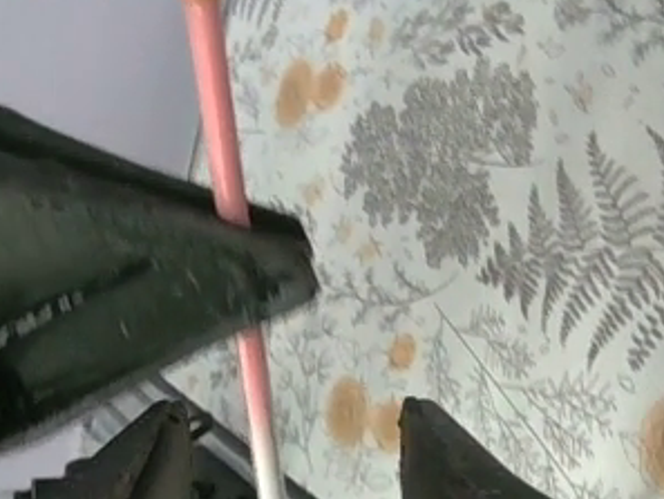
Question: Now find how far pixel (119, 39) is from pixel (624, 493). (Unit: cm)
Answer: 57.8 cm

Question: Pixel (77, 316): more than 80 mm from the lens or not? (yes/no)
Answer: yes

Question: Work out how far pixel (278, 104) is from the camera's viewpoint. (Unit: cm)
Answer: 65.7 cm

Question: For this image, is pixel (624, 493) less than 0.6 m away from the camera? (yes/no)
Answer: yes

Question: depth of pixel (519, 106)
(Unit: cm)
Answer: 46.6 cm

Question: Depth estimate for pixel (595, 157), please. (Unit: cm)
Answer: 42.3 cm

